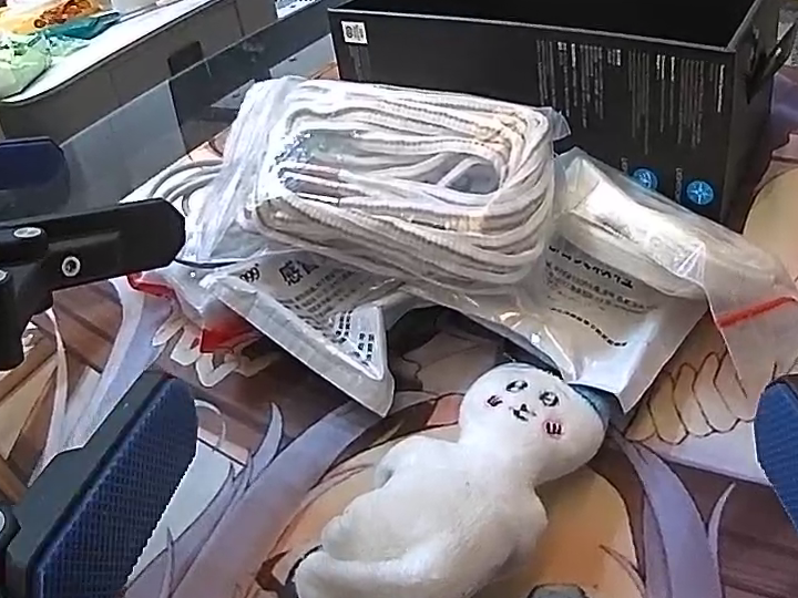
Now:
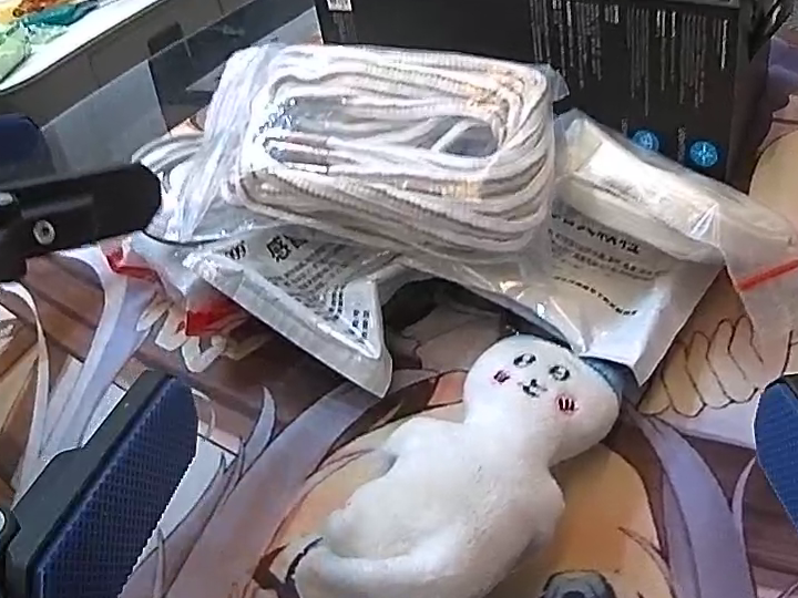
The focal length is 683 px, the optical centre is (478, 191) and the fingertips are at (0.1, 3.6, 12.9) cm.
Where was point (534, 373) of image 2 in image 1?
[525, 399]
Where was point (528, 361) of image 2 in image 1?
[519, 387]
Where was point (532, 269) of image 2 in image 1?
[528, 300]
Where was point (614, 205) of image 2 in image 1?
[608, 242]
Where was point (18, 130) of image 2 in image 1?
[41, 151]
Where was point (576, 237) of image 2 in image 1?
[573, 270]
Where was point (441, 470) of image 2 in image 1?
[432, 484]
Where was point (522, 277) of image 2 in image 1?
[519, 308]
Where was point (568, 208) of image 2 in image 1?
[566, 243]
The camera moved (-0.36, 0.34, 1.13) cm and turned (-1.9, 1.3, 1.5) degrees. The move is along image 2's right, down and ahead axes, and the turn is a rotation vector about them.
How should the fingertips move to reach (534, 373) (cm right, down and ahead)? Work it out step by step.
In image 1: (525, 399)
Lens distortion: small
Without the rotation = (525, 399) rotated by (1.9, -1.3, -1.5) degrees = (514, 373)
Disparity in x = 514 - 534 = -20 px
Pixels from centre = 514 - 478 = 36 px
Depth = (focal length * move right - pixels from centre * move ahead) / disparity = (683 * (-0.36) - 36 * 1.13) / (-20) = (-245.88 - 40.68) / (-20) = -286.56 / (-20) = 14.3 cm
Right of the camera = (x - centre x) * depth / focal length = (534 - 478) * 14.3 / 683 = 1.2 cm
Down from the camera = (y - centre y) * depth / focal length = (373 - 191) * 14.3 / 683 = 3.8 cm
From the fingertips = (right, down, depth) - fingertips = (1.2, 3.8, 14.3) - (0.1, 3.6, 12.9) = (1.1, 0.2, 1.4) cm
Between the fingers? maybe
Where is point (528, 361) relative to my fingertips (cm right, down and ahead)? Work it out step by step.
In image 1: (519, 387)
Lens distortion: too large to triangulate
Depth by eye ~ 15.3 cm
Right of the camera = (x - centre x) * depth / focal length = (528 - 478) * 15.3 / 683 = 1.1 cm
Down from the camera = (y - centre y) * depth / focal length = (361 - 191) * 15.3 / 683 = 3.8 cm
From the fingertips = (right, down, depth) - fingertips = (1.1, 3.8, 15.3) - (0.1, 3.6, 12.9) = (1.0, 0.2, 2.4) cm
Between the fingers? no
